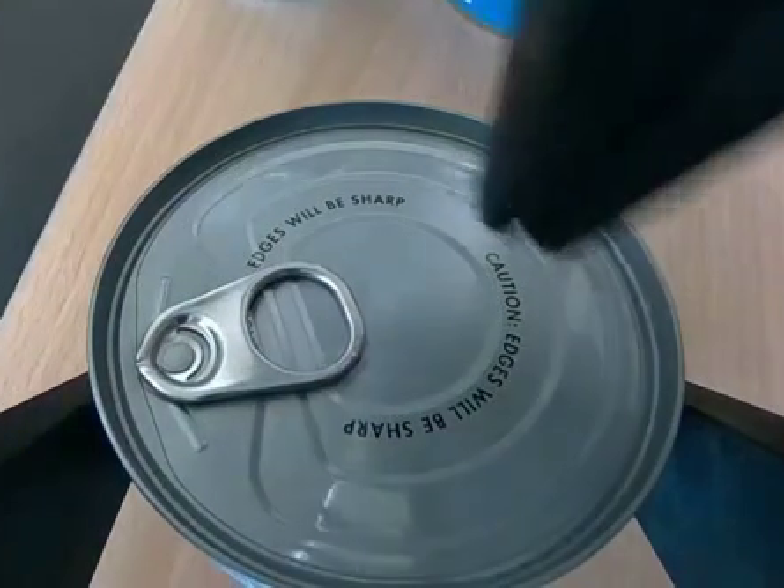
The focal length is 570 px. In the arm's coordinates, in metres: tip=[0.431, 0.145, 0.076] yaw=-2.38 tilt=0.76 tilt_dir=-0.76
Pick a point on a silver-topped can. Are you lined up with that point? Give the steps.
Silver-topped can: at (384, 402)
Where the gripper would land, going straight down: (371, 375)
Gap right in the picture: about 0.000 m
Gap up in the picture: about -0.011 m
Picture right, in the arm's axes = (cos(yaw), sin(yaw)) = (cos(-2.38), sin(-2.38)) = (-0.724, -0.690)
Picture up, in the arm's axes = (-sin(yaw), cos(yaw)) = (0.690, -0.724)
Move = gap right * picture right + gap up * picture up = 0.000 * (-0.724, -0.690) + (-0.011) * (0.690, -0.724) = (-0.008, 0.008) m
New position = tip + move = (0.431, 0.145) + (-0.008, 0.008) = (0.423, 0.153) m
Length of the move = sqrt((-0.008)^2 + 0.008^2) = 0.011 m
Lined up (within 0.02 m)? 0.011 < 0.02, so yes
